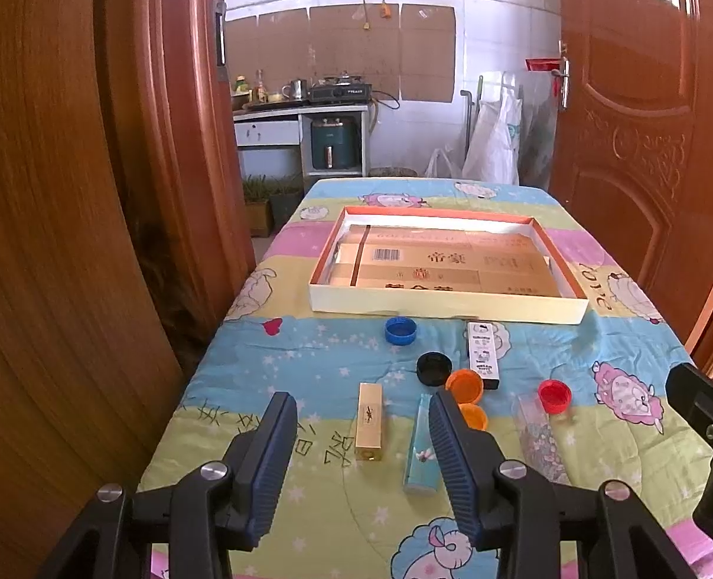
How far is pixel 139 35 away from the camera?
0.691 feet

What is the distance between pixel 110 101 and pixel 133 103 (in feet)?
0.08

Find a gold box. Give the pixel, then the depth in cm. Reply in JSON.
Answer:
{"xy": [370, 429], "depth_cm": 24.2}

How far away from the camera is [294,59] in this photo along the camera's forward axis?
194.7 centimetres

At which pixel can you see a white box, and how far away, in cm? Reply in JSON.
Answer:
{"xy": [482, 353], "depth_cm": 30.6}

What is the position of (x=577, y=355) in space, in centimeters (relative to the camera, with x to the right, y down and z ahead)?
(21.6, 6.3, 30.5)

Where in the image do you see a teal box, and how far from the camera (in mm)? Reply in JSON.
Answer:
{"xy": [420, 448], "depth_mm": 230}

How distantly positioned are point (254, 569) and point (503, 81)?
8.198 feet

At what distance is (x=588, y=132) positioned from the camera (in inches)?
33.83

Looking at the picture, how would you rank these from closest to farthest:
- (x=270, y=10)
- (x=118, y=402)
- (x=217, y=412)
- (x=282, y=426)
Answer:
(x=282, y=426) → (x=118, y=402) → (x=217, y=412) → (x=270, y=10)

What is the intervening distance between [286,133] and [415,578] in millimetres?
1904

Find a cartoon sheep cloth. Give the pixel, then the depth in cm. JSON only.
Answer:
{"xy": [416, 520], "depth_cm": 19.4}

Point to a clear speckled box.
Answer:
(541, 441)

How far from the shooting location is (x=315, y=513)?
200 mm

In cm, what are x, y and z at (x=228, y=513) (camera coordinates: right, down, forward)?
(-2.8, 4.8, 6.5)

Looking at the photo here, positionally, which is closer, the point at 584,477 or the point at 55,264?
the point at 55,264

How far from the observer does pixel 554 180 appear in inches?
44.02

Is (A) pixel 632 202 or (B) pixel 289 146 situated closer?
(A) pixel 632 202

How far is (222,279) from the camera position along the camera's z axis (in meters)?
0.40

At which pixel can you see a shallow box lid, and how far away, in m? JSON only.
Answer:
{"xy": [448, 303], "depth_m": 0.354}

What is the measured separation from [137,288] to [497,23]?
2.43 metres

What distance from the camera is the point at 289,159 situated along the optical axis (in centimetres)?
207.1

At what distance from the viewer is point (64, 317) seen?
0.580ft
